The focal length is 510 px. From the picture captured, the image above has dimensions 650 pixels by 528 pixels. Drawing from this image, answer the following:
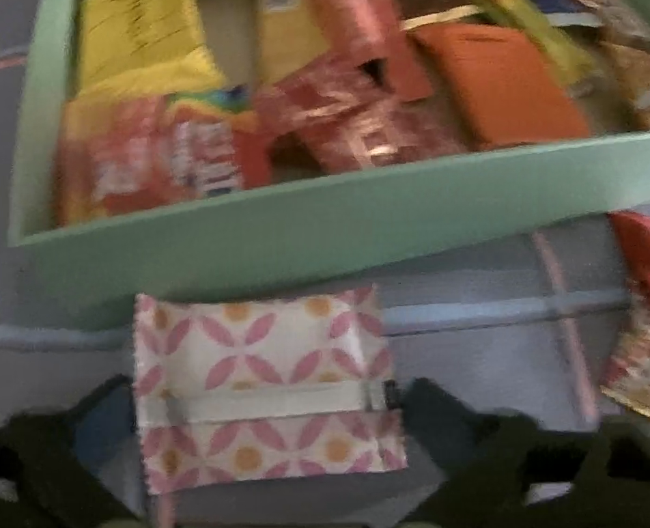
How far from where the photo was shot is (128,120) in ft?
0.582

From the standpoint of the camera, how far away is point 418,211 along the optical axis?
161mm

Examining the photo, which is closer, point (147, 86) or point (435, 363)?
point (435, 363)

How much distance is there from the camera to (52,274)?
129 mm

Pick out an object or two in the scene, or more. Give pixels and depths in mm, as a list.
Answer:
- mint-green box (299, 229): 148 mm

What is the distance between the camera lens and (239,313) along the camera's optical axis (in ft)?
0.511

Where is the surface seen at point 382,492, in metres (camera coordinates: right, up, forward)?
(0.019, -0.071, 0.146)

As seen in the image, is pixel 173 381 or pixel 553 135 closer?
pixel 173 381

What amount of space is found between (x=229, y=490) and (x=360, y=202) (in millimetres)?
94

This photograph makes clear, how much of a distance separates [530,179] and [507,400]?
0.077 meters

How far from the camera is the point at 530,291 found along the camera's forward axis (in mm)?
190

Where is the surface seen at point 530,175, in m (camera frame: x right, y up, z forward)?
(0.071, 0.030, 0.162)

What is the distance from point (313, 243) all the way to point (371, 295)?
0.097ft

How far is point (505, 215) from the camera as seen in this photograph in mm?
182

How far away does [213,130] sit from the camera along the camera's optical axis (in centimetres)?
18.9

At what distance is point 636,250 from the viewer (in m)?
0.198

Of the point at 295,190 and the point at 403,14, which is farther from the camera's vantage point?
the point at 403,14

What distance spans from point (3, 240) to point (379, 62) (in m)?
0.179
